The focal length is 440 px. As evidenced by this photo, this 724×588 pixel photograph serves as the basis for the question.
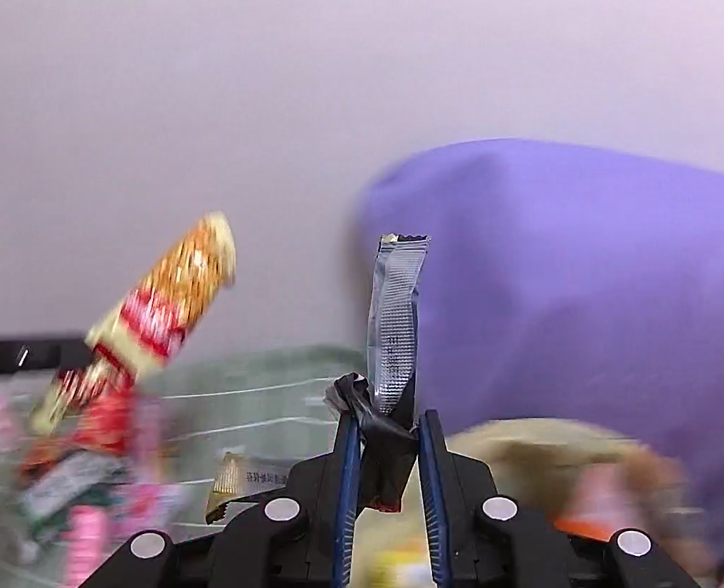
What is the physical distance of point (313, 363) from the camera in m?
0.457

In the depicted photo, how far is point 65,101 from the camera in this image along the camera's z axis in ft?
1.178

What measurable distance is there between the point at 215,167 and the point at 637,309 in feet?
1.313

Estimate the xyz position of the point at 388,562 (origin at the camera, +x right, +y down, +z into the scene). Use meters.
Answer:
(0.013, 0.147, 0.211)

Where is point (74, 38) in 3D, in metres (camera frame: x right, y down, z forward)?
(-0.305, -0.271, 0.332)

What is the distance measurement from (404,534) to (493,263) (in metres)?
0.216

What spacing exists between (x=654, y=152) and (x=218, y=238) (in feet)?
1.492

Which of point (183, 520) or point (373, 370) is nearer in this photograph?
point (373, 370)

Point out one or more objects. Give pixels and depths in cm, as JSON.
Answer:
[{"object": "purple cushion", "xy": [670, 322], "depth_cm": 30.5}, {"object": "open yellowish trash bag", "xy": [527, 449], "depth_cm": 26.1}]

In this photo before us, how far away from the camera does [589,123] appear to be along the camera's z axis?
15.25 inches

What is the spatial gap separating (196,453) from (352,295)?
0.232 meters

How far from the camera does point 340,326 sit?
468 mm

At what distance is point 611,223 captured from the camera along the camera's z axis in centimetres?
32.7

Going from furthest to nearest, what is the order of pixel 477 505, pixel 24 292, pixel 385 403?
1. pixel 24 292
2. pixel 385 403
3. pixel 477 505

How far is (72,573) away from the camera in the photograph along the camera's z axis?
0.881ft

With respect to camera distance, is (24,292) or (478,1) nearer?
(478,1)

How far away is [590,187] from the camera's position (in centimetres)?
34.4

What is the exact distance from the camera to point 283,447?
39.3cm
